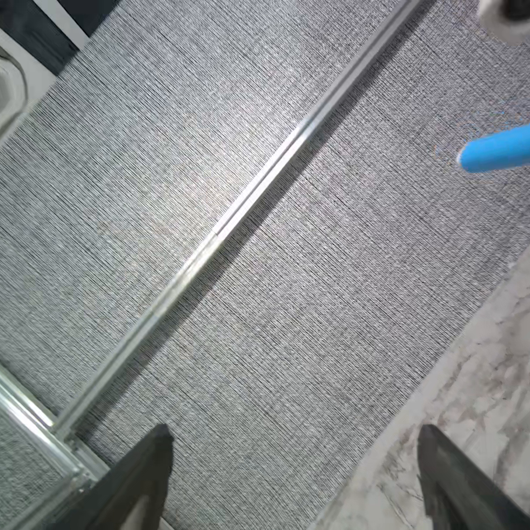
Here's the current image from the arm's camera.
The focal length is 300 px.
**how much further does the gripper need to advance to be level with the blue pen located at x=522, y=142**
Around 7.0 cm

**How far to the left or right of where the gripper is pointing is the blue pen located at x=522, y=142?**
Right 9.6 cm

